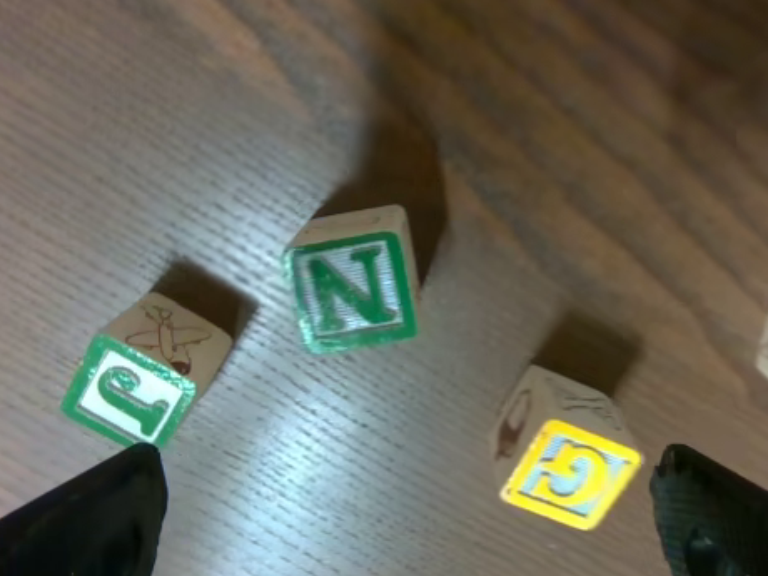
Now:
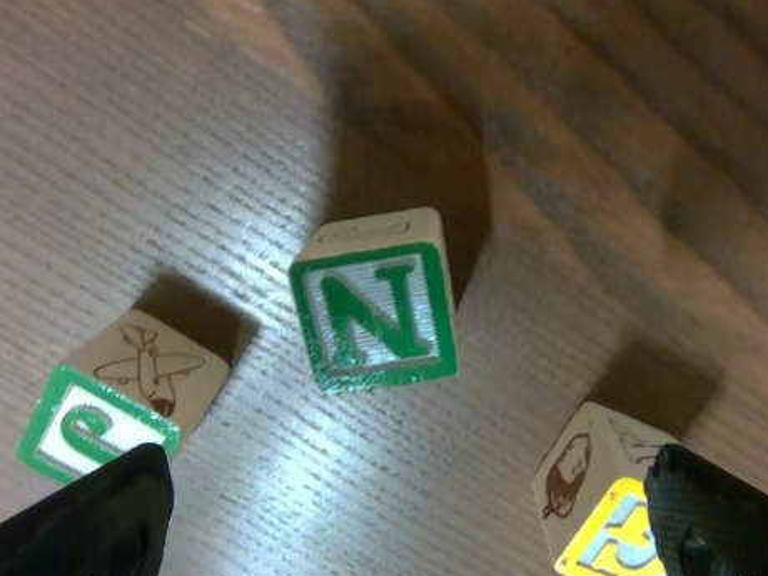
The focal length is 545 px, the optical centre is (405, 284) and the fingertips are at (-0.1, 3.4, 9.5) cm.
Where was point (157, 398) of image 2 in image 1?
[176, 361]
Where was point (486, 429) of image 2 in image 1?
[448, 390]
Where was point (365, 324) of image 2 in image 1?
[343, 297]
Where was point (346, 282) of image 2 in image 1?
[328, 264]
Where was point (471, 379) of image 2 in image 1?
[434, 348]
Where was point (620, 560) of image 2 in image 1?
[553, 489]
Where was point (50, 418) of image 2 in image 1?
[90, 377]
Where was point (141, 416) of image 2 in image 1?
[163, 375]
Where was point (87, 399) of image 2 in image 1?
[120, 362]
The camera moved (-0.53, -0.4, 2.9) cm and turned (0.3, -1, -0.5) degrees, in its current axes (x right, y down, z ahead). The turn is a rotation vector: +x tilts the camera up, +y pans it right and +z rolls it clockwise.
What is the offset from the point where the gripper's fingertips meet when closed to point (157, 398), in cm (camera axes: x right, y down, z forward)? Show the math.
Match in image 1: (176, 361)
Lens distortion: small
Without the rotation = (176, 361) rotated by (-0.3, 1, 0.5) degrees = (186, 361)
Disparity in y = 361 − 398 = -37 px
Pixels from centre = 361 − 284 = 77 px
Depth = (focal length × move down − pixels from centre × move ahead) ÷ disparity = (545 × (-0.4) − 77 × 2.9) ÷ (-37) = (-218 − 223.3) ÷ (-37) = -441.3 ÷ (-37) = 11.9 cm
Right of the camera = (x − centre x) × depth ÷ focal length = (157 − 405) × 11.9 ÷ 545 = -5.4 cm
Down from the camera = (y − centre y) × depth ÷ focal length = (398 − 284) × 11.9 ÷ 545 = 2.5 cm
Offset = (right, down, depth) − fingertips = (-5.4, 2.5, 11.9) − (-0.1, 3.4, 9.5) = (-5.3, -0.9, 2.4) cm
Between the fingers? no
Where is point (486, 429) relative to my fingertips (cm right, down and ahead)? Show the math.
Match in image 1: (448, 390)
Lens distortion: small
Without the rotation = (448, 390) rotated by (-0.3, 1, 0.5) degrees = (457, 394)
Disparity in y = 394 − 429 = -35 px
Pixels from centre = 394 − 284 = 110 px
Depth = (focal length × move down − pixels from centre × move ahead) ÷ disparity = (545 × (-0.4) − 110 × 2.9) ÷ (-35) = (-218 − 319) ÷ (-35) = -537 ÷ (-35) = 15.3 cm
Right of the camera = (x − centre x) × depth ÷ focal length = (486 − 405) × 15.3 ÷ 545 = 2.3 cm
Down from the camera = (y − centre y) × depth ÷ focal length = (429 − 284) × 15.3 ÷ 545 = 4.1 cm
Offset = (right, down, depth) − fingertips = (2.3, 4.1, 15.3) − (-0.1, 3.4, 9.5) = (2.4, 0.7, 5.8) cm
Between the fingers? no
